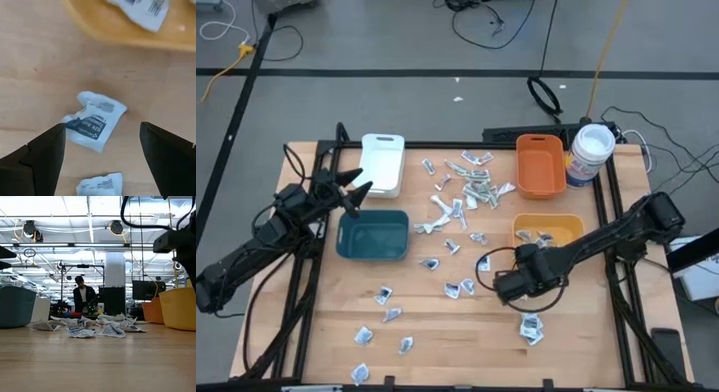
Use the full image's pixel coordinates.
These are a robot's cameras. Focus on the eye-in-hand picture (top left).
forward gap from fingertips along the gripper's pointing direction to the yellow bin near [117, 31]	0.057m
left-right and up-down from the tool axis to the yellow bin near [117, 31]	0.015m to the right, then 0.056m up
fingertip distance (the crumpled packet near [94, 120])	0.048m
